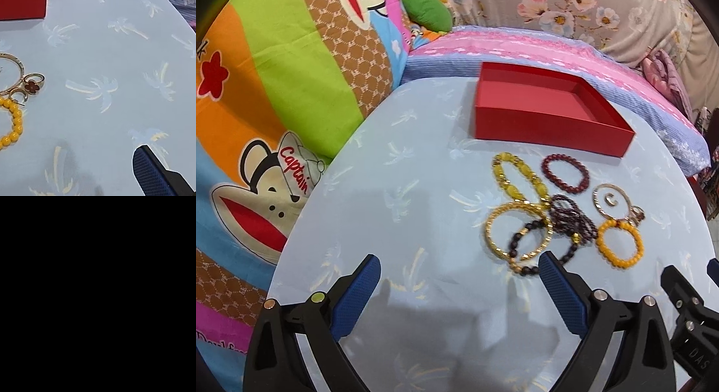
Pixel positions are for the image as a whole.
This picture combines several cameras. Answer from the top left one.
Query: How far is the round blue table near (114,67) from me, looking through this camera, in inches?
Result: 9.6 inches
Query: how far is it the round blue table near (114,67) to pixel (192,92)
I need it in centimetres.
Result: 9.9 centimetres
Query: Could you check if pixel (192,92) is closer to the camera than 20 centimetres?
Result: no
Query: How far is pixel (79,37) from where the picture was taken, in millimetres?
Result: 264 millimetres
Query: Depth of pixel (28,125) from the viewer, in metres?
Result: 0.184 metres
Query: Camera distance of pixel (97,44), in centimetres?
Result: 26.3 centimetres
